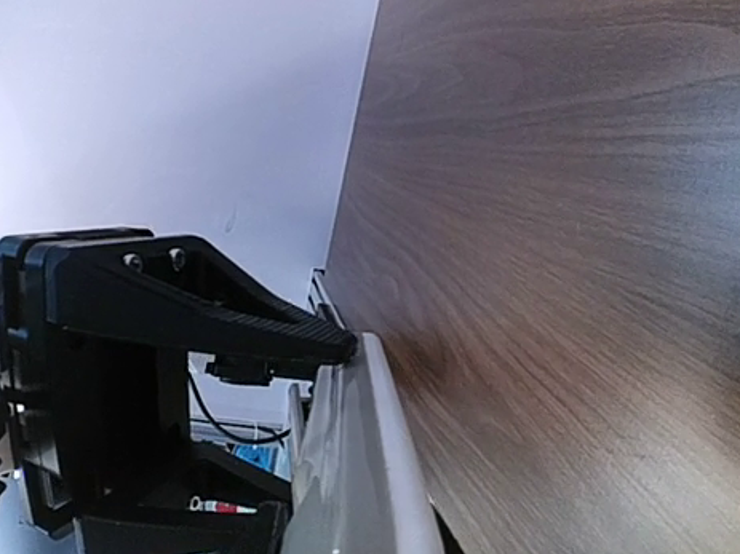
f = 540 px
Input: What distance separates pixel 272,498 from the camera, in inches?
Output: 6.4 inches
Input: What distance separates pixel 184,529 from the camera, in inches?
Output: 5.4 inches
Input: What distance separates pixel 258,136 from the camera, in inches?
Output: 29.0 inches
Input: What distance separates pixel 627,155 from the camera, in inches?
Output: 8.0 inches
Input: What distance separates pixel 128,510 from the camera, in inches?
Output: 5.6 inches
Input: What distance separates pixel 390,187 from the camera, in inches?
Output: 20.3 inches
